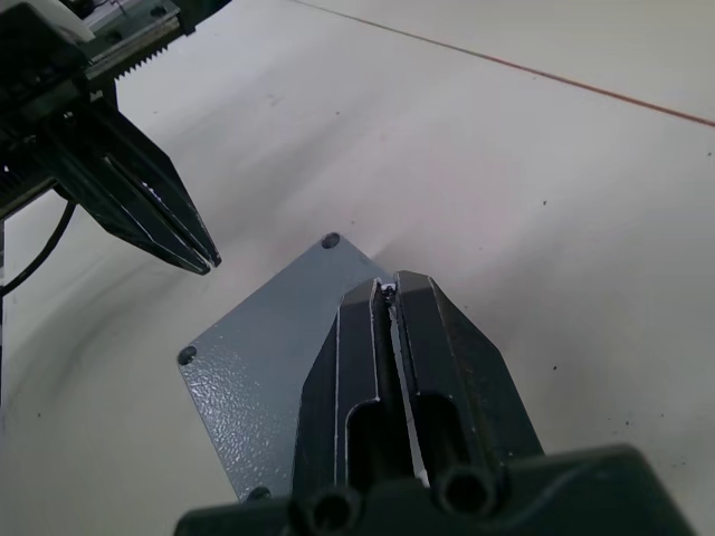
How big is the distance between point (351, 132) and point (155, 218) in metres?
0.175

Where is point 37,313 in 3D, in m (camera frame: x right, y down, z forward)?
(-0.183, 0.028, 0.244)

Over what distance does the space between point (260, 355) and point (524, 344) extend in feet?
0.320

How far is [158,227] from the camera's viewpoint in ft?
0.433

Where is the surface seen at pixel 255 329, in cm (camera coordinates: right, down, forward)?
(-3.1, 1.9, 12.9)

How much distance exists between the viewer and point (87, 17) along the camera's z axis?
0.478 ft

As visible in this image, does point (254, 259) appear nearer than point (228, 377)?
No

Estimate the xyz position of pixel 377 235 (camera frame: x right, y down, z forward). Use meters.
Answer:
(0.008, -0.015, 0.216)

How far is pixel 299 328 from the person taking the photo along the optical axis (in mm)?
127

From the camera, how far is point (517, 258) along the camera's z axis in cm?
18.7

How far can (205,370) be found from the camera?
125mm

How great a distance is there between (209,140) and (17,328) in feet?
0.544

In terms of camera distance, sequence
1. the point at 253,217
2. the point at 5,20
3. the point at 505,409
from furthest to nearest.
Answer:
the point at 253,217 > the point at 5,20 > the point at 505,409

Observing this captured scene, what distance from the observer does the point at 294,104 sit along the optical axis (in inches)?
12.55

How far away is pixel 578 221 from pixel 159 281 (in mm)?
213

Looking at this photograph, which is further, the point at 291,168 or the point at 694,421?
the point at 291,168

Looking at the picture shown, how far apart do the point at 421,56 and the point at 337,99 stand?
0.072 meters

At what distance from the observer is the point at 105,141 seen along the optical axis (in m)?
0.144

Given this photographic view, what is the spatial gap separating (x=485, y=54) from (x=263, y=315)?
0.260m

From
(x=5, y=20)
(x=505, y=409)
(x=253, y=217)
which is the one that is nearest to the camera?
(x=505, y=409)

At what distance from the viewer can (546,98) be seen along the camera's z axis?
0.827 ft

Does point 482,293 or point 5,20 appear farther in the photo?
point 482,293

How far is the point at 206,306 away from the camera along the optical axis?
0.717ft
